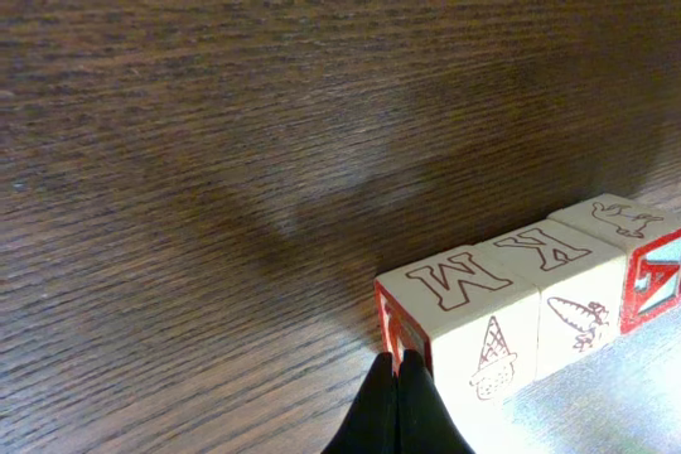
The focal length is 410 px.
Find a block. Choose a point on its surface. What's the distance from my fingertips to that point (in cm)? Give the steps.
Where the fingertips would meet: pixel (397, 372), depth: about 9.5 cm
Block: pixel (646, 231), depth: about 11.7 cm
Forward = object depth - fingertip depth = 11.7 - 9.5 = 2.2 cm
Right of the fingertips: about 7.1 cm
Down from the fingertips: about -3.3 cm
Total distance = sqrt(forward^2 + right^2 + down^2) = sqrt(2.2^2 + 7.1^2 + (-3.3)^2) = 8.1 cm
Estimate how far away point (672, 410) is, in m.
0.26
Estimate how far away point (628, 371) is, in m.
0.21
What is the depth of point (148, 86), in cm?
7.2
